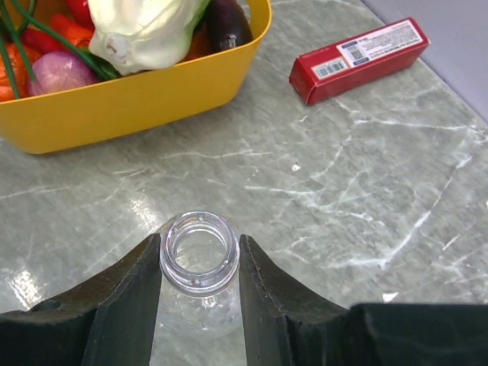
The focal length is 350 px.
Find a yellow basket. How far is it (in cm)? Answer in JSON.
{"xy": [47, 123], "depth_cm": 31.7}
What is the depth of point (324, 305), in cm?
7.5
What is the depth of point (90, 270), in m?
0.35
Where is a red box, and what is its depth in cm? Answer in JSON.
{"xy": [325, 72], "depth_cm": 42.2}
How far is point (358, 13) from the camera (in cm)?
52.0
